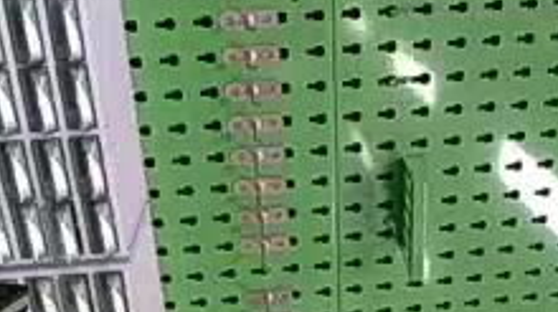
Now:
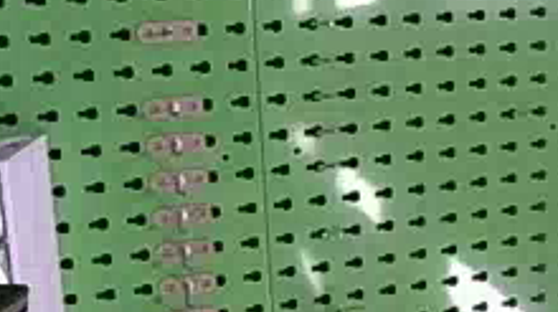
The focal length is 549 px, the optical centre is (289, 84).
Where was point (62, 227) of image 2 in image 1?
[134, 61]
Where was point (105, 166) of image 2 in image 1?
[174, 3]
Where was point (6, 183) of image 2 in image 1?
[83, 7]
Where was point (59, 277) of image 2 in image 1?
[134, 109]
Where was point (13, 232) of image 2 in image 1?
[91, 53]
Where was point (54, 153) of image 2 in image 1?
out of view
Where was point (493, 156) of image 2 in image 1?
out of view
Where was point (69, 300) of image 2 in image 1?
[144, 131]
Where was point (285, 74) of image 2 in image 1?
out of view
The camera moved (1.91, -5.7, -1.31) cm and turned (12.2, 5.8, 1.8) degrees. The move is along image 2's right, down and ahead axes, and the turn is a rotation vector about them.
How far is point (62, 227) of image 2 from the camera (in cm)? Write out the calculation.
In image 1: (134, 61)
Lens distortion: small
Without the rotation = (134, 61) rotated by (-12.2, -5.8, -1.8) degrees = (70, 186)
Disparity in y = 186 - 227 = -41 px
Pixels from centre = 186 - 84 = 102 px
Depth = (focal length × move down - pixels from centre × move ahead) / disparity = (549 × (-5.7) - 102 × (-1.31)) / (-41) = (-3129.3 - (-133.62)) / (-41) = -2995.68 / (-41) = 73.1 cm
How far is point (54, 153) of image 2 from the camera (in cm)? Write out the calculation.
In image 1: out of view, so can't triangulate
Estimated depth ≈ 72.5 cm
